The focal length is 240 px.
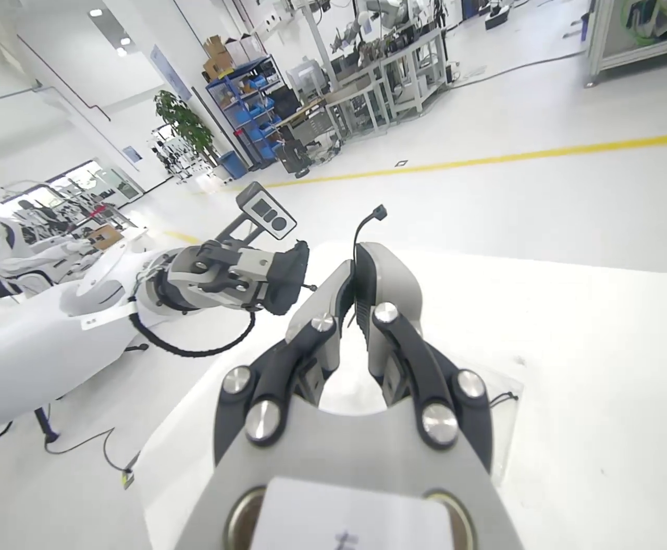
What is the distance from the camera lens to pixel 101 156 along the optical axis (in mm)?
4898

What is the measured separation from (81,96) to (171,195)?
2.134 metres

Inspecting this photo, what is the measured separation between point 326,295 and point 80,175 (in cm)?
750.0

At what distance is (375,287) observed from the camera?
9.8 centimetres

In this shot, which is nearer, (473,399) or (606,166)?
(473,399)

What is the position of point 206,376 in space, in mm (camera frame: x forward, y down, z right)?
(487, 252, -309)

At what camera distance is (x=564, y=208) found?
4.197 feet

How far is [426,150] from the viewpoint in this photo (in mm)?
2498

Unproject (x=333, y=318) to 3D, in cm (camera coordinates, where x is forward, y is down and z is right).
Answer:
(8.6, 2.3, -0.8)

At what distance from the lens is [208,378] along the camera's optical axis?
480 millimetres

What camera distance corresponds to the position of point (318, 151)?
3.918 m

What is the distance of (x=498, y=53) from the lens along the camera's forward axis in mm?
3746

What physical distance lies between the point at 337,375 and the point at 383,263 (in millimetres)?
336

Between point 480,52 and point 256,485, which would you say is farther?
point 480,52

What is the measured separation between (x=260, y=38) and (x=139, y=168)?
3.889m

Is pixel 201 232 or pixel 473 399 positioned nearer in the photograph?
pixel 473 399

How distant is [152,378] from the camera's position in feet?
5.607
